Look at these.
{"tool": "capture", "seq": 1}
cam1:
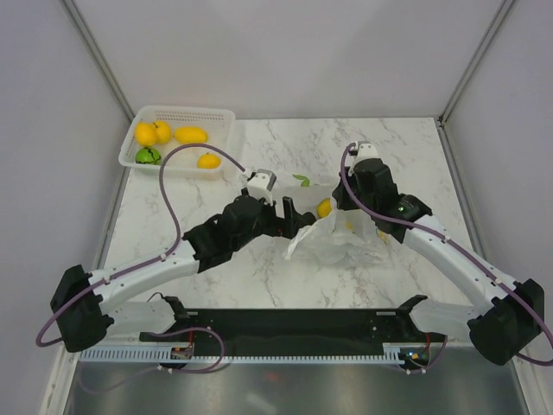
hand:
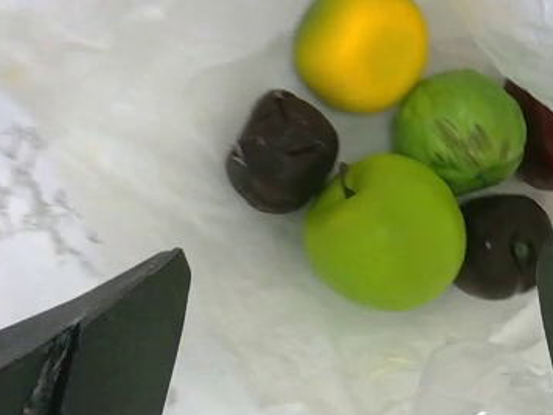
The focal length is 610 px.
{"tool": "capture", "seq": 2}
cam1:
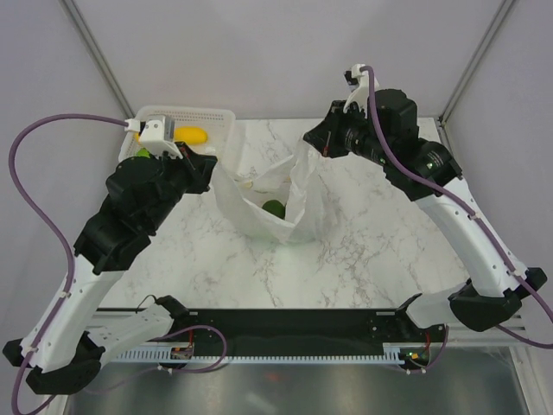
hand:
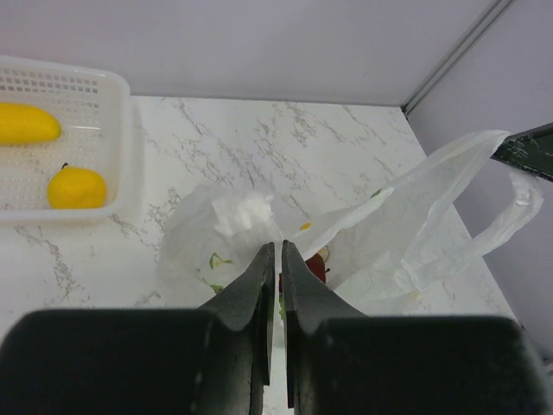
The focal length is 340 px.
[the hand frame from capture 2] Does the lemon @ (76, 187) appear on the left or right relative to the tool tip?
left
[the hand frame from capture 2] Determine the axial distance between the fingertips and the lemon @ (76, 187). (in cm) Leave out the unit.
24.2
